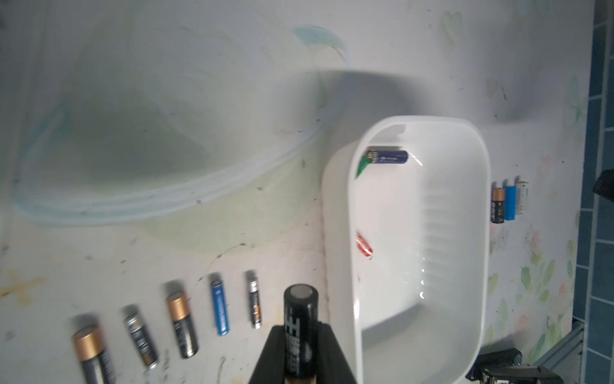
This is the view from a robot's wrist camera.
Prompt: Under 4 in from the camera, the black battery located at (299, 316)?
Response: Yep.

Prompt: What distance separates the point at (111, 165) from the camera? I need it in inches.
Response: 5.9 in.

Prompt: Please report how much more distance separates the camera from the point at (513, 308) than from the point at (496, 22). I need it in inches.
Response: 3.7 in.

